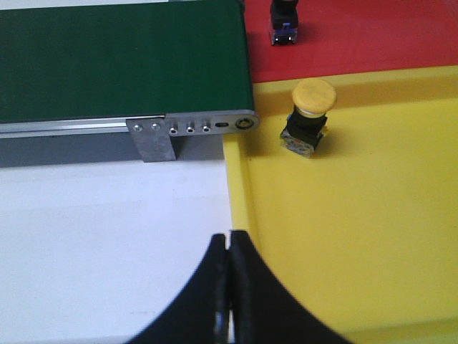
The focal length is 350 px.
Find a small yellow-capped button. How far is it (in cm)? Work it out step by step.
Pixel: (313, 94)
Opposite edges: (297, 108), (330, 84)
Span in the image = sqrt((330 - 297)^2 + (108 - 84)^2) = 41 px
Actual span: about 3.6 cm
Depth = focal length * actual span / span in the image = 350 * 3.6 / 41 = 30.7 cm
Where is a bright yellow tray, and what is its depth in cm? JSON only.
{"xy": [353, 223], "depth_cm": 31.8}
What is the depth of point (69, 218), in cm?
32.9
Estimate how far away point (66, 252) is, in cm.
31.3
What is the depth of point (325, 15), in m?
0.467
